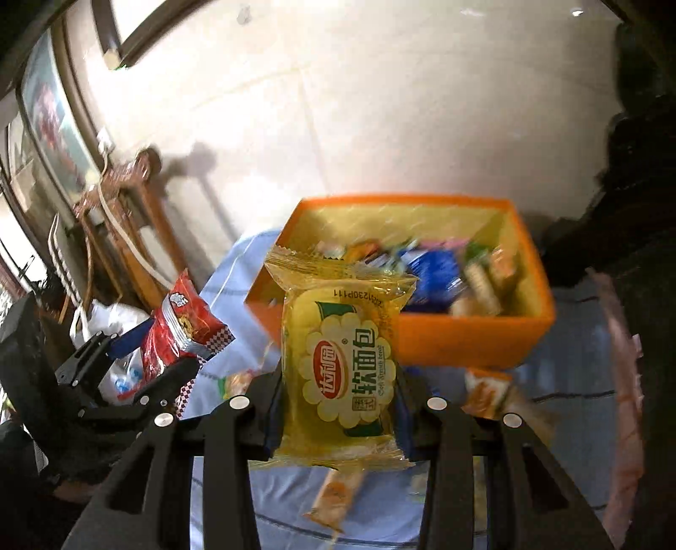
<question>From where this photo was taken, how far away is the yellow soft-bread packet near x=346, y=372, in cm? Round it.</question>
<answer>9 centimeters</answer>
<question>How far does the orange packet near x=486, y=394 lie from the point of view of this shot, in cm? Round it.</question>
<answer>25 centimeters</answer>
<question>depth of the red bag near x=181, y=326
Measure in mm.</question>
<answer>161 millimeters</answer>
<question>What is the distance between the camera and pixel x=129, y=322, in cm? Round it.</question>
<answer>58 centimeters</answer>
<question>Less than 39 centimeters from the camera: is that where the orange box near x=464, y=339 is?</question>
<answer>yes</answer>
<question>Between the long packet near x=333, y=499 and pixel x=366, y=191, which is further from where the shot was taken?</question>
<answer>pixel x=366, y=191</answer>
